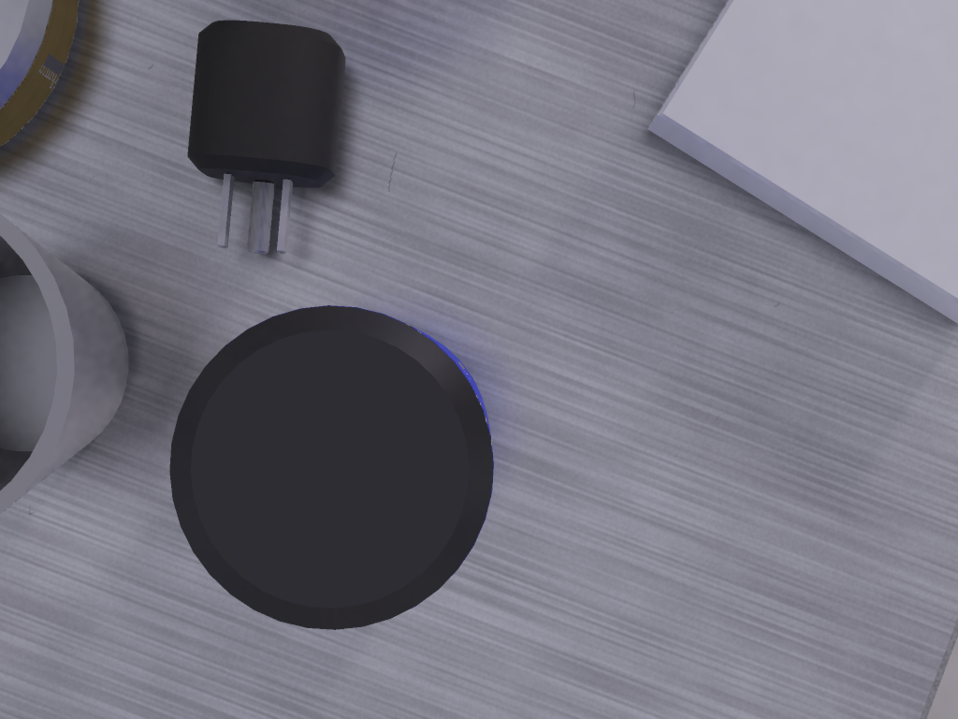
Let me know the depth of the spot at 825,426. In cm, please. 47.0
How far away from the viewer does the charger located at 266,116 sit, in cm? 43.1
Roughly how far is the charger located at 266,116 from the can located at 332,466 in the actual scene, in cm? 11.9
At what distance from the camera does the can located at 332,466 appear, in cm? 33.6
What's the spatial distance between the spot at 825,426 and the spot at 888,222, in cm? 5.3
